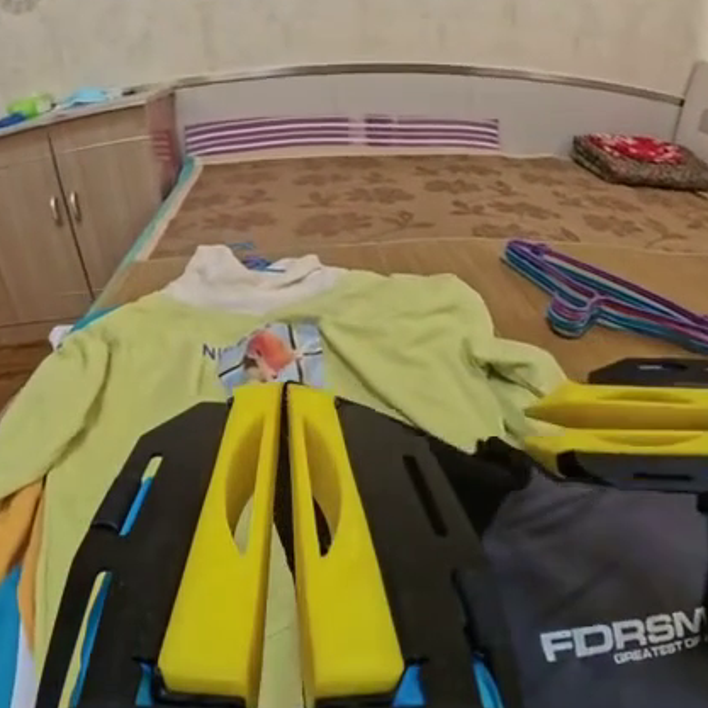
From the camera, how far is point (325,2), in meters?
Roughly 1.495 m.
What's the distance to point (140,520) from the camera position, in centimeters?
Roughly 7.6 cm.
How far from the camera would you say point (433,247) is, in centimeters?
Close to 101.5 cm.
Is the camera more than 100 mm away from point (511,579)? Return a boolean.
True
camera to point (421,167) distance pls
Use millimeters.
Depth: 1614 mm.
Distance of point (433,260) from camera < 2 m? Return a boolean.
True
